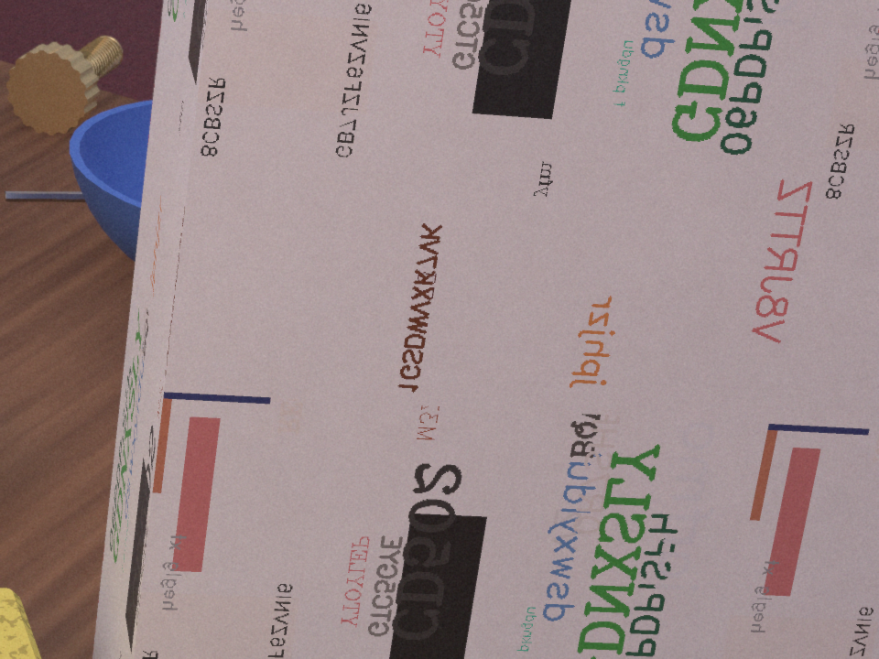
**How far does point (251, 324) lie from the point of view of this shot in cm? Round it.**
From the look of it, point (251, 324) is 62 cm from the camera.

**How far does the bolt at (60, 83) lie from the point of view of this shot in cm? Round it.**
From the look of it, the bolt at (60, 83) is 103 cm from the camera.

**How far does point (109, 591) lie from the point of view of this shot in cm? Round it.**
From the look of it, point (109, 591) is 69 cm from the camera.

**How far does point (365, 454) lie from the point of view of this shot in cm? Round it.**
From the look of it, point (365, 454) is 63 cm from the camera.

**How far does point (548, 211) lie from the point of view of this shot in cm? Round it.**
From the look of it, point (548, 211) is 62 cm from the camera.

